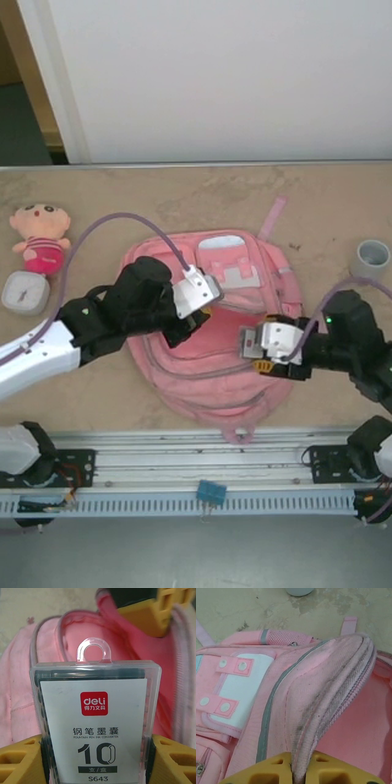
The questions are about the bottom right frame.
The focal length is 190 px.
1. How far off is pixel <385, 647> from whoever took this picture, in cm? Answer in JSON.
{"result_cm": 35.3}
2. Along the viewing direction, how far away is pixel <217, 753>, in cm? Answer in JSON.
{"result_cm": 21.3}
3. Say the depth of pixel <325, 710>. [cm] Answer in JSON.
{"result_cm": 8.1}
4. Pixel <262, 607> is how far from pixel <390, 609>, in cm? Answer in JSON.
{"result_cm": 28.4}
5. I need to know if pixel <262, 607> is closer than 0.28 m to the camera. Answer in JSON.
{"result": false}
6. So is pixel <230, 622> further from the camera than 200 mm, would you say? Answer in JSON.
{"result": true}
